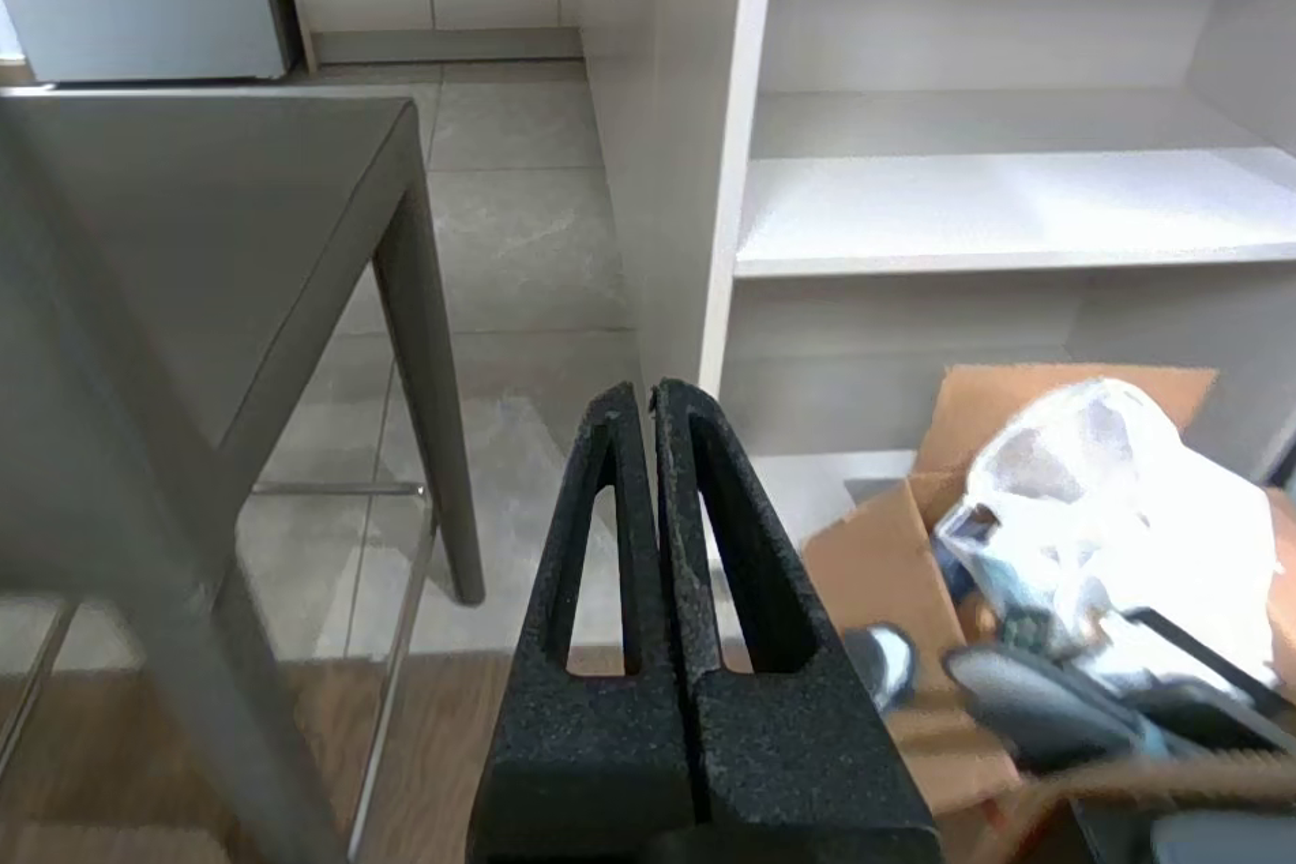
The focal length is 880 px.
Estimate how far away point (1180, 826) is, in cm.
50.6
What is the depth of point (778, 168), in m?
0.740
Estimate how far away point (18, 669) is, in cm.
88.4
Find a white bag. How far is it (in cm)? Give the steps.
Location: (1107, 525)
Opposite edges: (993, 438), (1271, 671)
Apparent size = √((1271 − 993)² + (671 − 438)²) = 363 px
Physical size ≈ 26.8 cm
Depth = focal length × physical size / apparent size = 880 × 26.8 / 363 = 65.0 cm
